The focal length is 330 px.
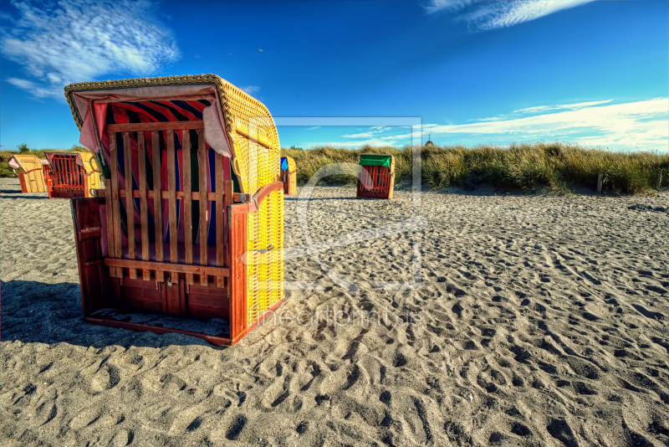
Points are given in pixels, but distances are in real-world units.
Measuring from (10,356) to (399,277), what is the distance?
3817 millimetres

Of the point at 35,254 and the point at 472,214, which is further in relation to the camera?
the point at 472,214

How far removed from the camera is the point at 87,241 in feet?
9.82

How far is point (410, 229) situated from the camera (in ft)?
24.1

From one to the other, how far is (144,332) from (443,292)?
10.2 feet

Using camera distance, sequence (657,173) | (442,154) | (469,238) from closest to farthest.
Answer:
(469,238) → (657,173) → (442,154)

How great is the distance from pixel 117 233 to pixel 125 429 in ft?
6.03

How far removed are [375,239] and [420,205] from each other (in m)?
5.40

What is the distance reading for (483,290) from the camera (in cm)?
388

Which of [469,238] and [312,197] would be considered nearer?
[469,238]

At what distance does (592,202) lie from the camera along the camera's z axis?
11086mm

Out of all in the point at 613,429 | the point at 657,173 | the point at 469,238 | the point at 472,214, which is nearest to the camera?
the point at 613,429

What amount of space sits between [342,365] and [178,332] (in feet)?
4.68

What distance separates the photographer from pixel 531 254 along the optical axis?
208 inches

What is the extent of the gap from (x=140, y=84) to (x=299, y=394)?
252 cm

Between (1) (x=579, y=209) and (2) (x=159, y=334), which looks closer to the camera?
(2) (x=159, y=334)

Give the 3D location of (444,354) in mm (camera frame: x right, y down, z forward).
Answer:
(884, 1053, 2652)

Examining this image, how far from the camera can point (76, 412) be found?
6.40 ft

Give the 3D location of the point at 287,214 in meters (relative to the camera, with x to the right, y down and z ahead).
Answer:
(-1.38, -0.26, 9.66)

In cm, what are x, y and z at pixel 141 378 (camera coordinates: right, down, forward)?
(-131, 106, 224)

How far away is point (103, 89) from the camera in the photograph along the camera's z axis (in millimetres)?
2564

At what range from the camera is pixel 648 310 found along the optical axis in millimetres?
3295

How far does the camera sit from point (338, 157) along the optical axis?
71.5ft
